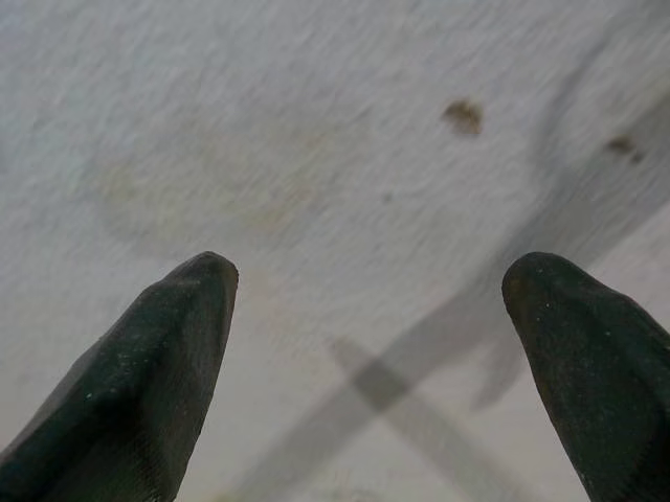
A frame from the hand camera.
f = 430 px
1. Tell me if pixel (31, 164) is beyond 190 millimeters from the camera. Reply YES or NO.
NO
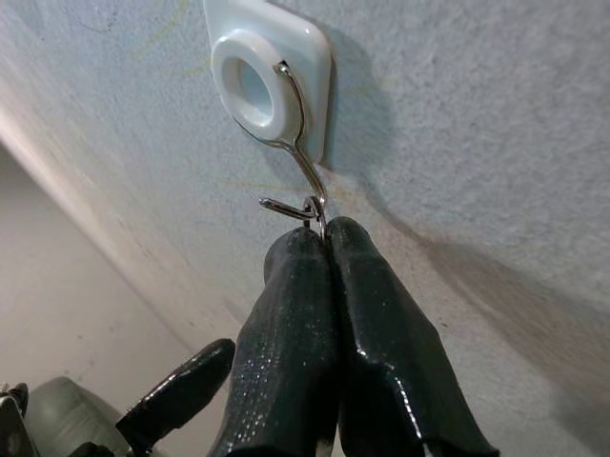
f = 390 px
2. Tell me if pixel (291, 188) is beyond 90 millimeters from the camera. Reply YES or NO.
YES
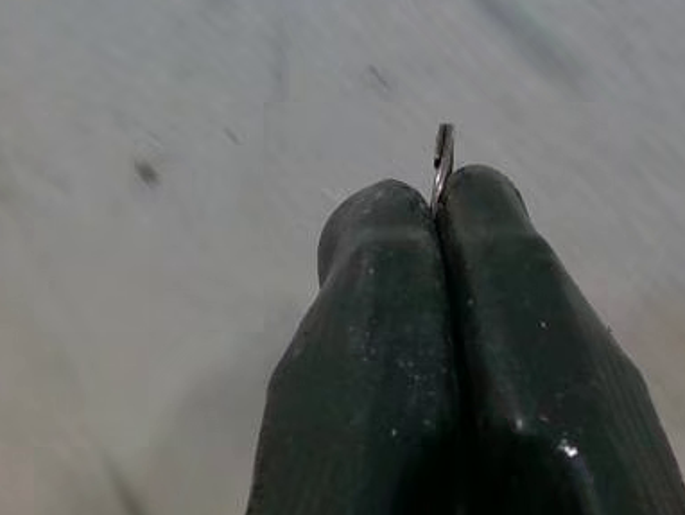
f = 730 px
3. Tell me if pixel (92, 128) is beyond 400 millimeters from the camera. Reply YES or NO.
NO
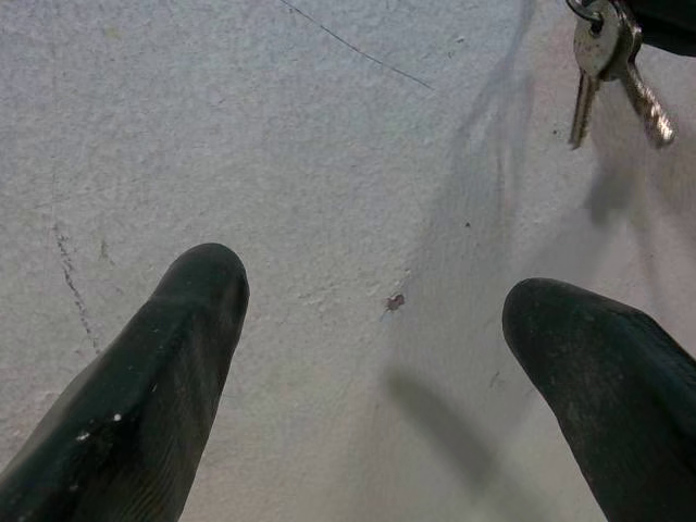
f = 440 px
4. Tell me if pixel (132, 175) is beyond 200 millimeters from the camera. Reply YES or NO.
NO
